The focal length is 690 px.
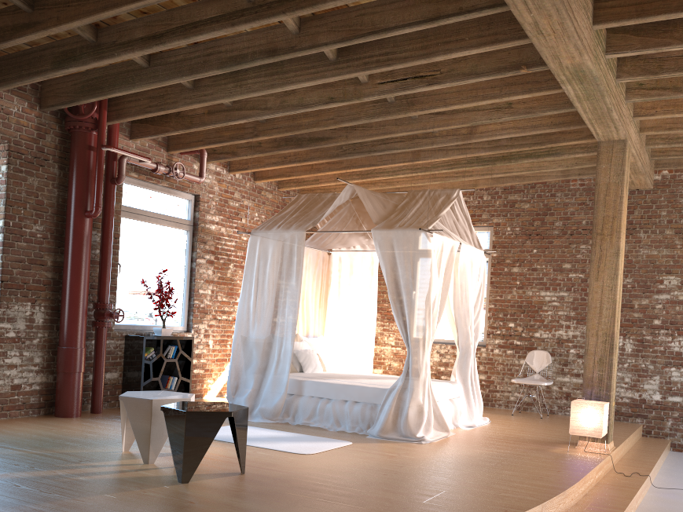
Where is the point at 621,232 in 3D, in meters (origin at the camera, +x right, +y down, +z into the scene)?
(2.79, -0.23, 6.87)

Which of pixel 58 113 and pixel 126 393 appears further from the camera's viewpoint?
pixel 58 113

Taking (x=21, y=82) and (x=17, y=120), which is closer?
(x=21, y=82)

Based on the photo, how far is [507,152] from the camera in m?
9.02

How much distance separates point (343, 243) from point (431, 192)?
5.84 ft

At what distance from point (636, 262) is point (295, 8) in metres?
6.25

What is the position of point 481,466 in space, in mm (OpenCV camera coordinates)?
(1178, 1756, 5628)

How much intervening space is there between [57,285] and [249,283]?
199 centimetres

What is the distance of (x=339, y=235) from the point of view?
9.09 meters

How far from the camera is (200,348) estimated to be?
9215mm

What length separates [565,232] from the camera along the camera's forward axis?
9.72 m

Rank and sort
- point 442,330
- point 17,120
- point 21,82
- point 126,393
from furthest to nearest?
point 442,330
point 17,120
point 21,82
point 126,393

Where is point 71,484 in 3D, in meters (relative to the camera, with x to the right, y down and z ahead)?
(-1.73, 1.47, 4.42)

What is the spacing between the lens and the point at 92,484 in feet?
14.5

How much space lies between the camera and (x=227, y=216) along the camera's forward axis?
31.9 ft

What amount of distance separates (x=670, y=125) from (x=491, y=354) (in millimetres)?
4030

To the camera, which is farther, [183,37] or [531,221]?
[531,221]

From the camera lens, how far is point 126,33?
19.2ft

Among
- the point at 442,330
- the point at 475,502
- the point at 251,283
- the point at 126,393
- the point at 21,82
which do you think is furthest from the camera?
the point at 442,330

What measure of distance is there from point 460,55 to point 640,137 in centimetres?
320

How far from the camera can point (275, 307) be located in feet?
25.5

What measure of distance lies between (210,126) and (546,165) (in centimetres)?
447

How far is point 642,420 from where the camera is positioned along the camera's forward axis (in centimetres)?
891
